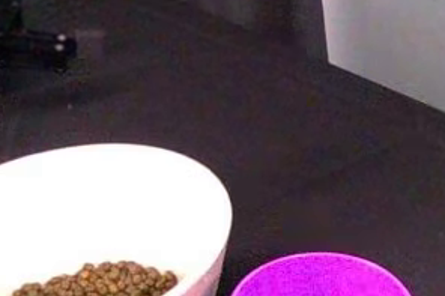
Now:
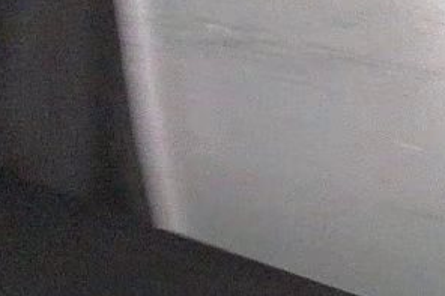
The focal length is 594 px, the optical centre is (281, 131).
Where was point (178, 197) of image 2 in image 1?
[348, 42]
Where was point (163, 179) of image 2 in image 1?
[334, 22]
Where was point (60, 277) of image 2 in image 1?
[232, 102]
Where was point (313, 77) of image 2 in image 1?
out of view
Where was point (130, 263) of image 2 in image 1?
[301, 96]
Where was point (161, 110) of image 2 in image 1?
out of view
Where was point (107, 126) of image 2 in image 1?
out of view
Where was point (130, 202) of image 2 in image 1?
[299, 41]
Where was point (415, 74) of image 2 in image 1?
out of view
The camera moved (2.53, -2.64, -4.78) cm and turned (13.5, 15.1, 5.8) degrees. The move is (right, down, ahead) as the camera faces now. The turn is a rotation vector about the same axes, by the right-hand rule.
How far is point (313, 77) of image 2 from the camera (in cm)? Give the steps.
Match in image 1: out of view, so can't triangulate
Estimated depth: about 81.1 cm
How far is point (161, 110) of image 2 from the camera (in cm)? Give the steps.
Match in image 1: out of view, so can't triangulate
Estimated depth: about 102.0 cm
